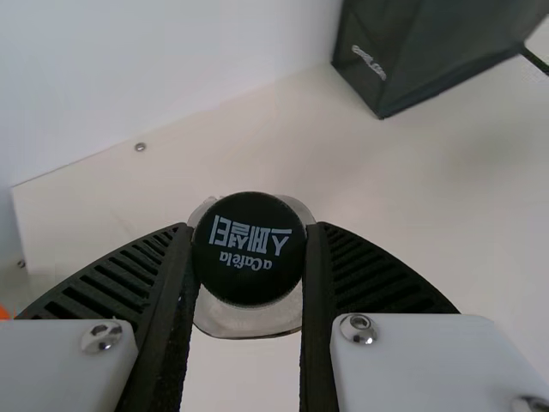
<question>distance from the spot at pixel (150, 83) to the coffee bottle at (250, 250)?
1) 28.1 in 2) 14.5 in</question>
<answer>2) 14.5 in</answer>
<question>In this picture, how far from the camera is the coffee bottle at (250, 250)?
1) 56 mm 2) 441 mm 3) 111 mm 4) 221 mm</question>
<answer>3) 111 mm</answer>
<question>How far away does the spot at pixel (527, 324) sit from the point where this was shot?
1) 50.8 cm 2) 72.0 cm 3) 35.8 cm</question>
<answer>3) 35.8 cm</answer>
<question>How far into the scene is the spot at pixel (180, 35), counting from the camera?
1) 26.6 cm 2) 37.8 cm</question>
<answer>2) 37.8 cm</answer>
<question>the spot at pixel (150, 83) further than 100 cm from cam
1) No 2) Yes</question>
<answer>1) No</answer>
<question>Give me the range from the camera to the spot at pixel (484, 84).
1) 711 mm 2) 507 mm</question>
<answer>2) 507 mm</answer>
